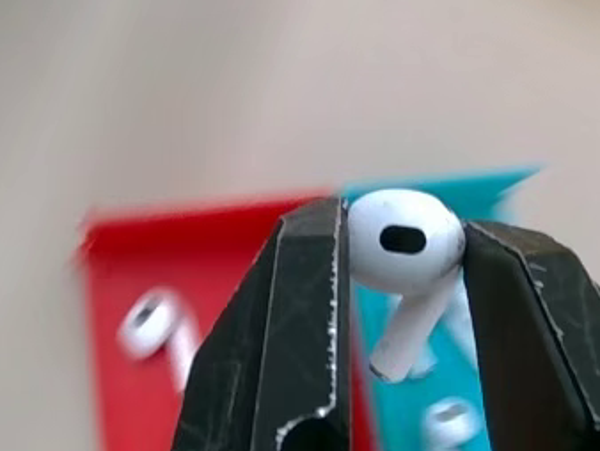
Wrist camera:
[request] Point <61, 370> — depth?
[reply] Around 20.4 centimetres
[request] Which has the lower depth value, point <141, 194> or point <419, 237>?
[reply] Point <419, 237>
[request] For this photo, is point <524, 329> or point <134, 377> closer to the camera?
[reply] Point <524, 329>
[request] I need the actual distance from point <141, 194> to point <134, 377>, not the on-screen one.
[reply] Around 5.5 centimetres
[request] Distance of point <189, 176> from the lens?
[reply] Around 22.5 centimetres
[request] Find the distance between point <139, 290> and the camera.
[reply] Around 21.1 centimetres
